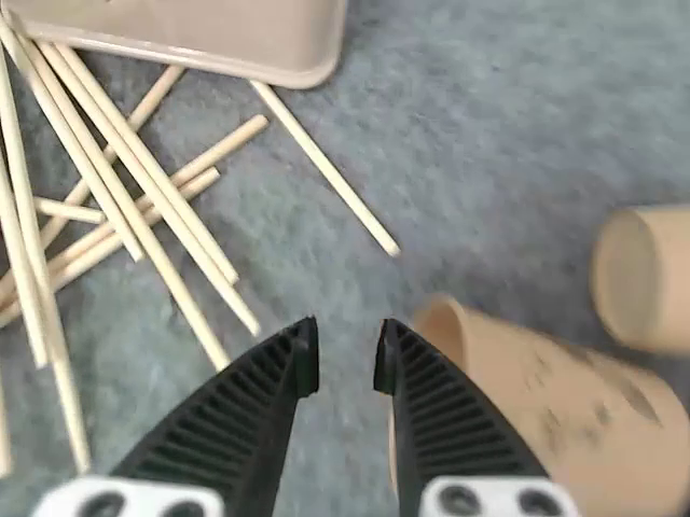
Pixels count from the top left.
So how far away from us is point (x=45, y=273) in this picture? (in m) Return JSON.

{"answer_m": 0.199}

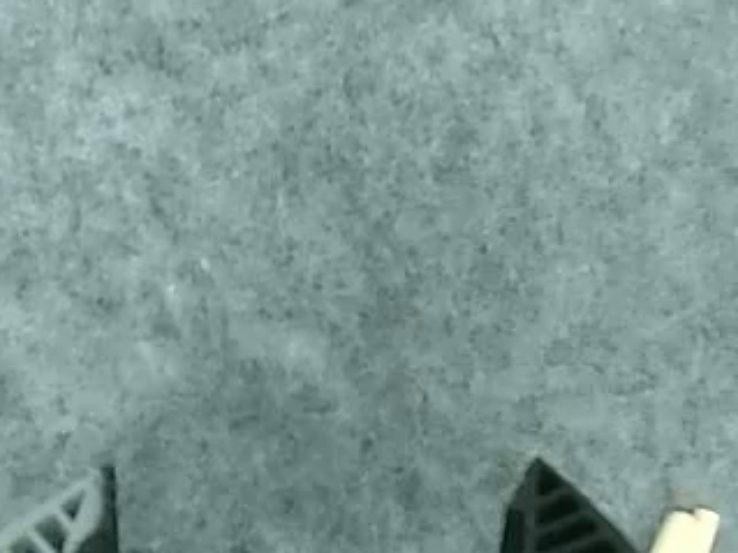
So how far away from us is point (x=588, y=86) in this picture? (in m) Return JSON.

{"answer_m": 0.174}

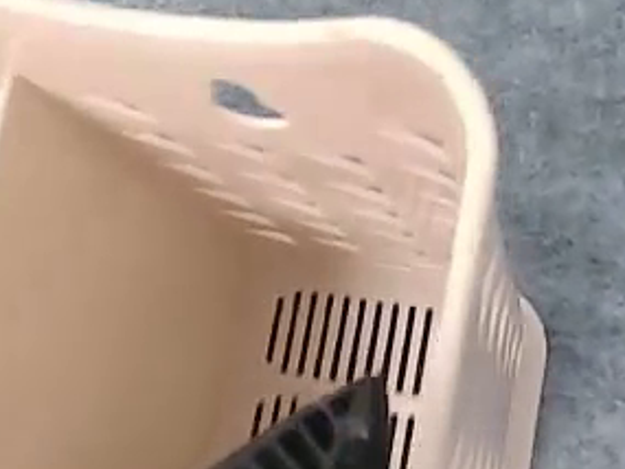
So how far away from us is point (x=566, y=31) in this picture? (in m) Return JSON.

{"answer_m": 0.273}

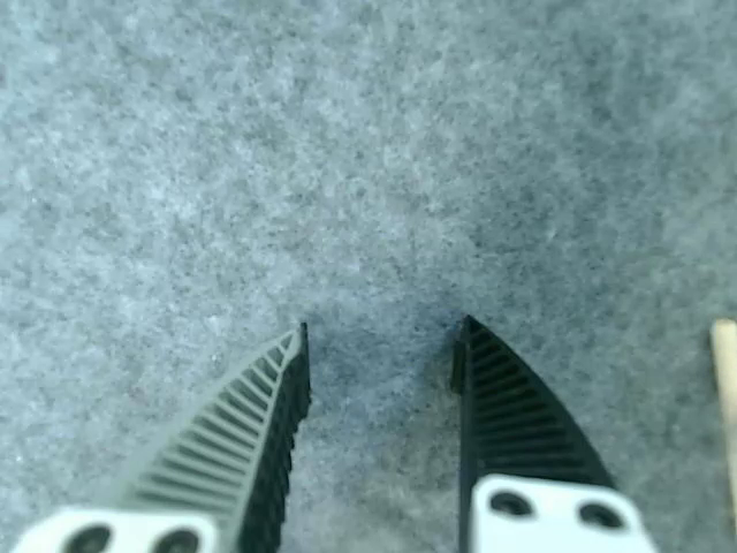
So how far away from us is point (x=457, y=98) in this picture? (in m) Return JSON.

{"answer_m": 0.108}

